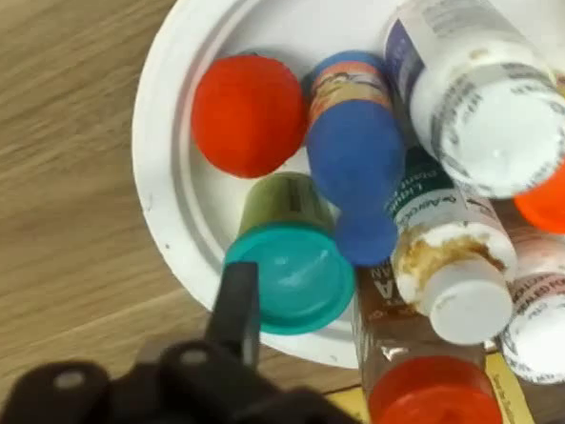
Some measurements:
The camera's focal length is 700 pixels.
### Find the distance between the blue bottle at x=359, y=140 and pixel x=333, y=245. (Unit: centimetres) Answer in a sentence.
The real-world distance between the blue bottle at x=359, y=140 and pixel x=333, y=245 is approximately 4.9 cm.

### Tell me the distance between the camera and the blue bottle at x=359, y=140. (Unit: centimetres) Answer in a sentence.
The distance between the lens and the blue bottle at x=359, y=140 is 22.1 cm.

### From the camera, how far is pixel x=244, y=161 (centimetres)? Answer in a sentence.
The distance between the lens and pixel x=244, y=161 is 24.5 cm.

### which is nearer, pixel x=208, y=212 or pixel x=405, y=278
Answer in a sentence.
Weighing pixel x=208, y=212 against pixel x=405, y=278 for camera distance, the nearer is pixel x=405, y=278.

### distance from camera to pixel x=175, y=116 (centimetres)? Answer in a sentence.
In camera coordinates, pixel x=175, y=116 has a depth of 26.8 cm.

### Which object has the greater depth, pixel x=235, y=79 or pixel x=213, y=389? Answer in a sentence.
Of pixel x=235, y=79 and pixel x=213, y=389, the camera is farther from pixel x=235, y=79.

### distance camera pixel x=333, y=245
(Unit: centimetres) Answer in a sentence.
Looking through the camera, pixel x=333, y=245 is about 25.5 cm away.

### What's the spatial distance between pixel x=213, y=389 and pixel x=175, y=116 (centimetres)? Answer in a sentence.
The real-world distance between pixel x=213, y=389 and pixel x=175, y=116 is approximately 17.5 cm.

